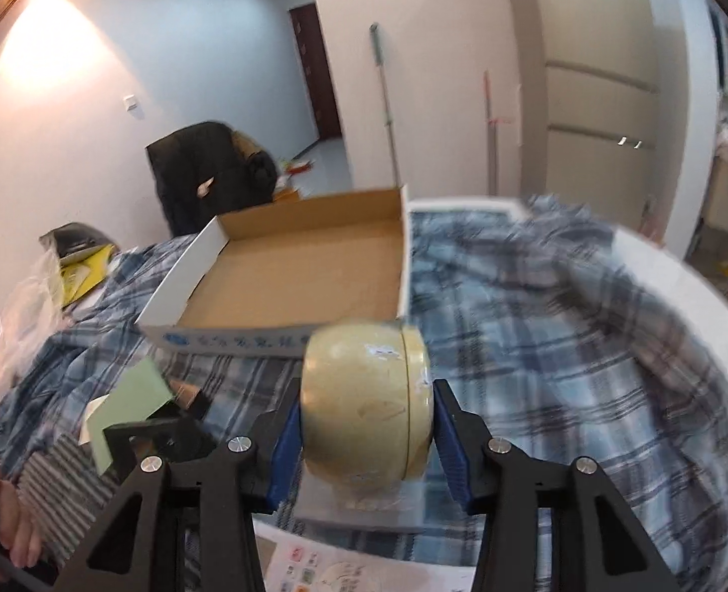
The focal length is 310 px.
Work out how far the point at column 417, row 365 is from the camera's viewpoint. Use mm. 100 mm
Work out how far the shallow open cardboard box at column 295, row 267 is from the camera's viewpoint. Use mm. 302 mm
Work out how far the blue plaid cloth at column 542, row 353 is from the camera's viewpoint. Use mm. 192 mm
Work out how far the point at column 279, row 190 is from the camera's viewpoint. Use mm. 2159 mm
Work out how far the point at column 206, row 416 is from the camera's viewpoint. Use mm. 197 mm
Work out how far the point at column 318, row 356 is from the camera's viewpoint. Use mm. 103 mm
